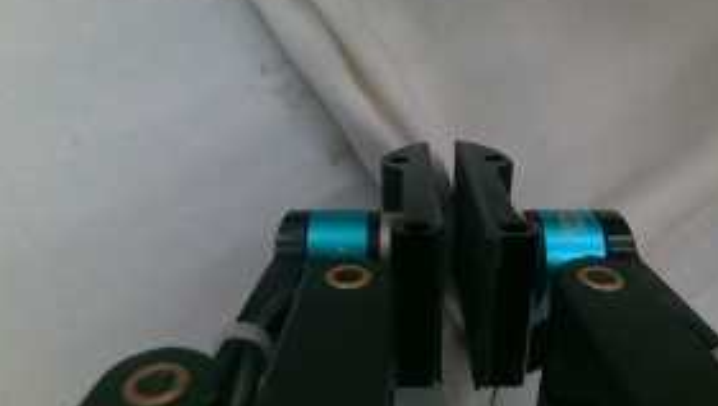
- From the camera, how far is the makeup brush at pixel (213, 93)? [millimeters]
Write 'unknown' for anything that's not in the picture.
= unknown
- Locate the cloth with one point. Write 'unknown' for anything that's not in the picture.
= (619, 34)
